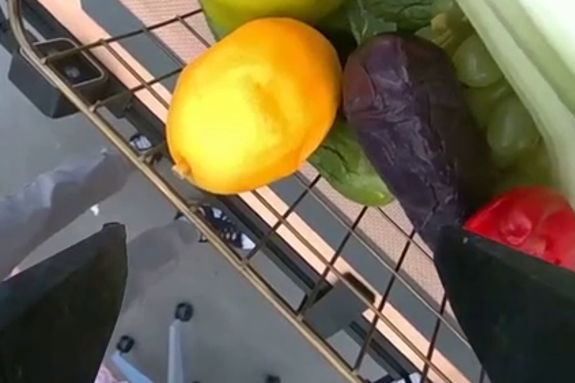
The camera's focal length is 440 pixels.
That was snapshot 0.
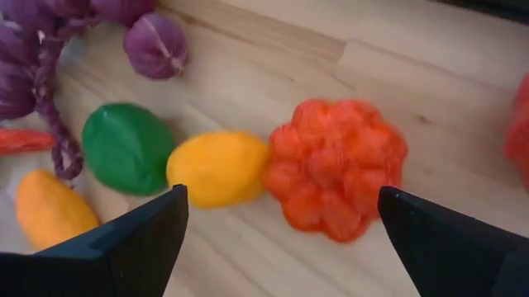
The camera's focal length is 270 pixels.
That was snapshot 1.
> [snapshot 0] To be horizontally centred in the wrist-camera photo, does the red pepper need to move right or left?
left
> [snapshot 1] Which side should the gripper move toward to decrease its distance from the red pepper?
left
